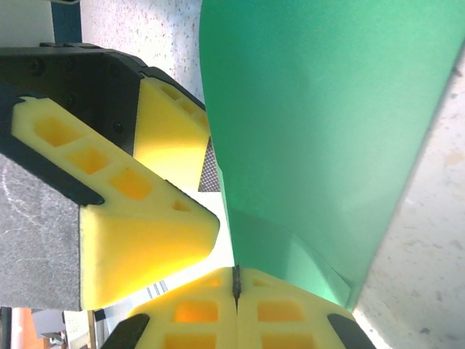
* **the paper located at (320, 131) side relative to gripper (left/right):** right
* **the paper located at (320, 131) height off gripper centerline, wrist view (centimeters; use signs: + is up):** 4
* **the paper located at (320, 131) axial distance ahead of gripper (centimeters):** 2
